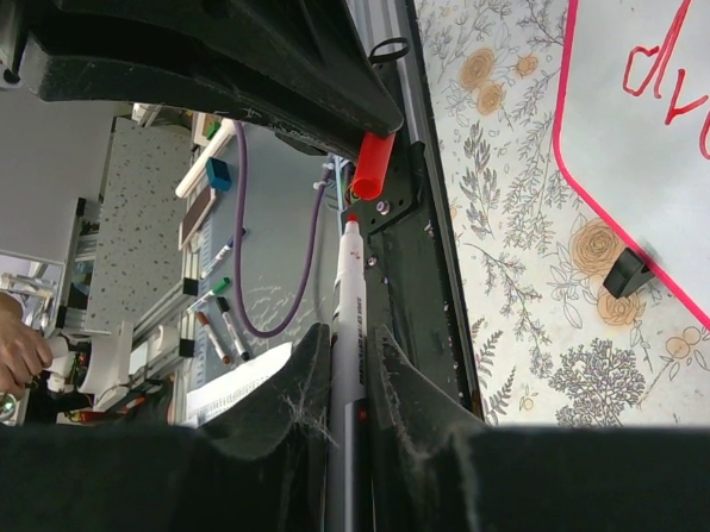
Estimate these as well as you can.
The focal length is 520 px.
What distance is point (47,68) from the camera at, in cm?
14.8 cm
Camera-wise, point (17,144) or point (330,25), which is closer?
point (330,25)
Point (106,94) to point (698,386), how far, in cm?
31.4 cm
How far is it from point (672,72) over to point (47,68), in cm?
24.2 cm
